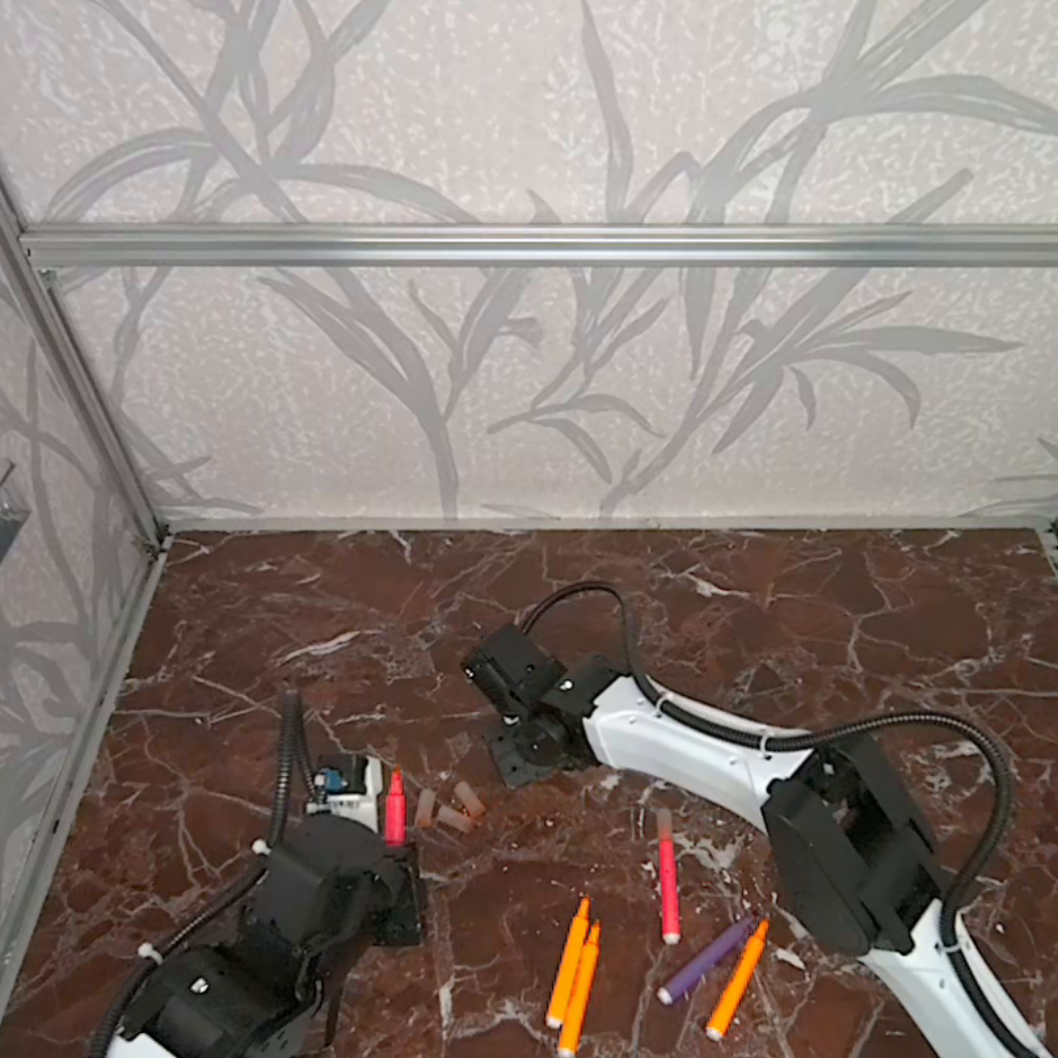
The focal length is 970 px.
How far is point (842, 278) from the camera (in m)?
1.024
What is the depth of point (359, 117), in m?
0.891
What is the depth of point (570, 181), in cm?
94.0
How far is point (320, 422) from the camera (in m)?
1.157
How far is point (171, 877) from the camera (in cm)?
93.7
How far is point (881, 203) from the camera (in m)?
0.963
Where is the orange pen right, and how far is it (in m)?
(728, 1004), 0.849 m
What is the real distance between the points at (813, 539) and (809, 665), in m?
0.200
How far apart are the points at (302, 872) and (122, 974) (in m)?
0.426
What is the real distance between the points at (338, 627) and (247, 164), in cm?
49.6
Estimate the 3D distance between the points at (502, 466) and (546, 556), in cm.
12.7
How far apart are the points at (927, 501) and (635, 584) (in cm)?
41.5
